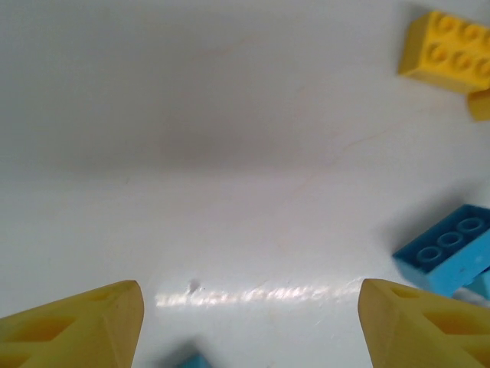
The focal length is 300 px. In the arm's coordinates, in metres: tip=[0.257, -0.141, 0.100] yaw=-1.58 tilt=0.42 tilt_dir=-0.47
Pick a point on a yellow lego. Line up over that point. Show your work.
Yellow lego: pixel (448, 50)
Going straight down, the gripper lands at: (222, 233)
Offset right in the picture ≈ 0.123 m
Offset up in the picture ≈ 0.100 m
Picture right, in the arm's axes = (cos(yaw), sin(yaw)) = (cos(-1.58), sin(-1.58)) = (-0.009, -1.000)
Picture up, in the arm's axes = (-sin(yaw), cos(yaw)) = (1.000, -0.009)
Move = offset right × picture right + offset up × picture up = 0.123 × (-0.009, -1.000) + 0.100 × (1.000, -0.009) = (0.099, -0.124) m
Goal = tip + move = (0.257, -0.141) + (0.099, -0.124) = (0.356, -0.265) m
Distance to move = √(0.099² + (-0.124)²) = 0.159 m
Lined up already (within 0.02 m)? 0.159 ≥ 0.02, so no
